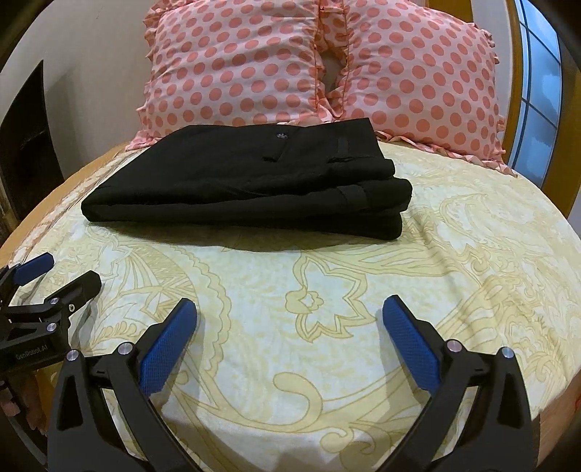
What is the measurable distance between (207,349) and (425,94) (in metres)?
0.47

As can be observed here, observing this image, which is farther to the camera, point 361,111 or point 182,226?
point 361,111

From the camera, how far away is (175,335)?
82 millimetres

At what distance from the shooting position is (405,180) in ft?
0.44

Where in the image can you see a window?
(537, 91)

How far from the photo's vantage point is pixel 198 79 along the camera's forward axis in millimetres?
345

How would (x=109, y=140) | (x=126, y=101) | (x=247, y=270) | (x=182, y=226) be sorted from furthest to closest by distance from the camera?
(x=109, y=140) → (x=126, y=101) → (x=182, y=226) → (x=247, y=270)

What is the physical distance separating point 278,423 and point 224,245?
0.11m

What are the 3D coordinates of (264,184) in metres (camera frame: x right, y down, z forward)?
(-0.017, -0.034, 0.144)

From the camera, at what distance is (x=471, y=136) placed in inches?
11.94

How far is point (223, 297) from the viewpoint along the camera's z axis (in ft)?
0.39

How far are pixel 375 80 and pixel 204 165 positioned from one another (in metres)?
0.34

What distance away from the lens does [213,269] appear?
0.13m

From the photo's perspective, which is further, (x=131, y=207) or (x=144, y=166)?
(x=144, y=166)

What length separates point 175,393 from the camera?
0.07 meters

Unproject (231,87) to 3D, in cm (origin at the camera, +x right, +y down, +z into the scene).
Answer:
(-11.4, -28.6, 35.1)

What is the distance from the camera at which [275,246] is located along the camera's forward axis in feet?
0.49

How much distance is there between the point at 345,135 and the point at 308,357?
0.767 ft
